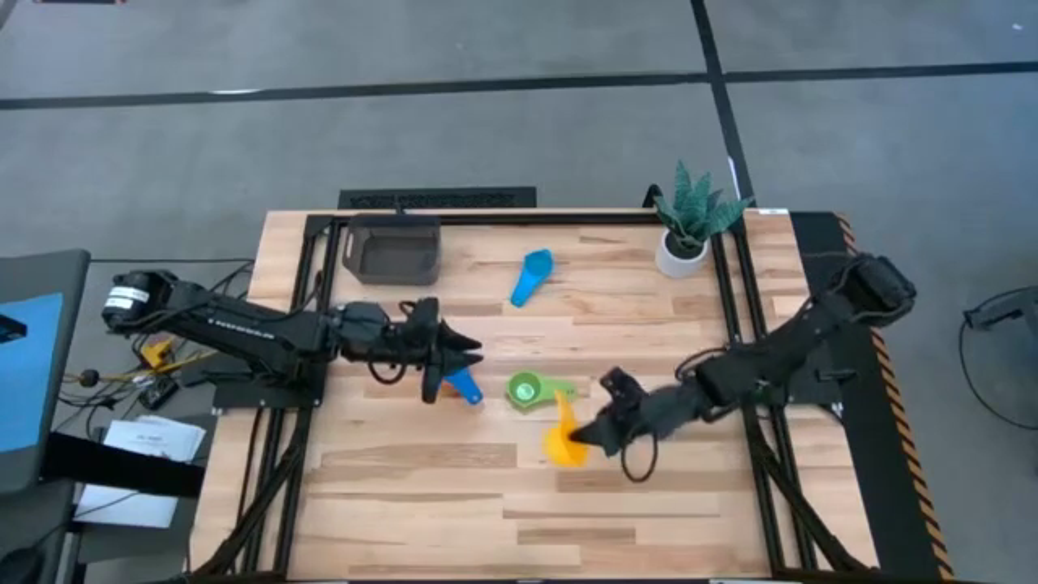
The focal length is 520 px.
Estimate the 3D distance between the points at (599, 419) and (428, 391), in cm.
25.1
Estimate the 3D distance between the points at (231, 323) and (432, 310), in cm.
27.7
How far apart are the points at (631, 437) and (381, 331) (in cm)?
40.4
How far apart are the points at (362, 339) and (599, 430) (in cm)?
35.5
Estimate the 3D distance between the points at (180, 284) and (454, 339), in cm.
39.4
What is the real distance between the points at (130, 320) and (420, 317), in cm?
38.1
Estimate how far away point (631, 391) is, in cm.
78.9
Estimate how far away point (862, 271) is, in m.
0.690
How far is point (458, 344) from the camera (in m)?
0.860
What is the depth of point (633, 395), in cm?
78.8
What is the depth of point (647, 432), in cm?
78.1
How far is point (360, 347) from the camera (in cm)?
74.6
